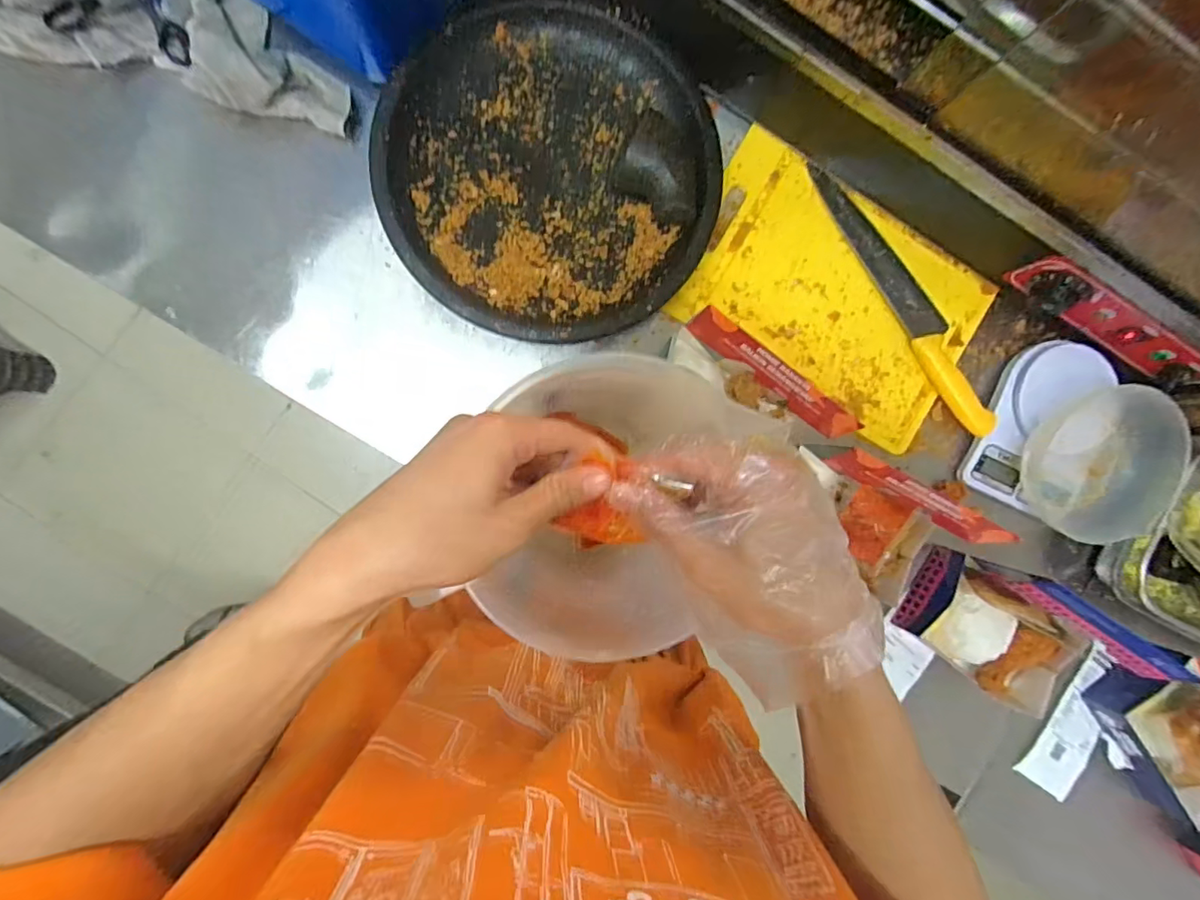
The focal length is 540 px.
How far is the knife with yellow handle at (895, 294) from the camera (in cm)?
61.2
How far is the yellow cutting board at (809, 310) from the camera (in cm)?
61.6
